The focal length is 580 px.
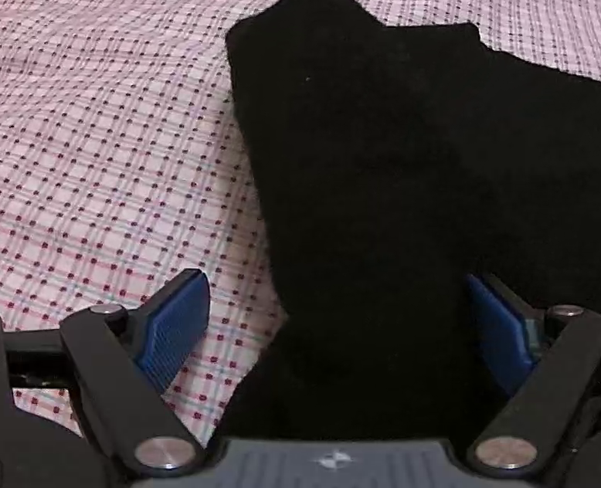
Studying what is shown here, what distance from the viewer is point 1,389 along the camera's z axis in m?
0.078

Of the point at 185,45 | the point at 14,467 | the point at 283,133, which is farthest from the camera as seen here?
the point at 185,45

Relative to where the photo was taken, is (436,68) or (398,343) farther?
(436,68)

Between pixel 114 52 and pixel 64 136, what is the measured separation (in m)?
0.062

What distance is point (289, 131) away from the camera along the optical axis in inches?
6.97

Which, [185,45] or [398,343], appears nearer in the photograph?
[398,343]

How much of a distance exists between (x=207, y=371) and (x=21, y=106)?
147 millimetres

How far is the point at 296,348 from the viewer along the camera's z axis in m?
0.146

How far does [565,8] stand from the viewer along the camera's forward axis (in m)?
0.318

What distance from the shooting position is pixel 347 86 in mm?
181

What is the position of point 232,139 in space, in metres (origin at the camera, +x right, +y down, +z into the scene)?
(-0.026, -0.040, 0.220)

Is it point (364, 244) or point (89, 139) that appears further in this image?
point (89, 139)

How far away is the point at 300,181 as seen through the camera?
16.7 centimetres

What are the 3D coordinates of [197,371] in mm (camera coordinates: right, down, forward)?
(-29, 36, 160)

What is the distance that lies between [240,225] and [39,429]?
0.133 meters

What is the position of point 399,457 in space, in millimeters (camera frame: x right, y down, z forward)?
(11, 25, 64)

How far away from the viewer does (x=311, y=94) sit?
0.182 metres

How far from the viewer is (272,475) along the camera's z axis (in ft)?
0.205

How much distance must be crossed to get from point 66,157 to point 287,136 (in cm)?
9.0

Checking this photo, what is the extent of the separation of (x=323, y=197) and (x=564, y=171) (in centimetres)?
10.6

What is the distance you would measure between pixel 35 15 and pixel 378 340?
0.252 m

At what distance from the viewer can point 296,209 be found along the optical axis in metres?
0.163

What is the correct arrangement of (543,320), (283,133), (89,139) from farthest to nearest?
(89,139) → (283,133) → (543,320)
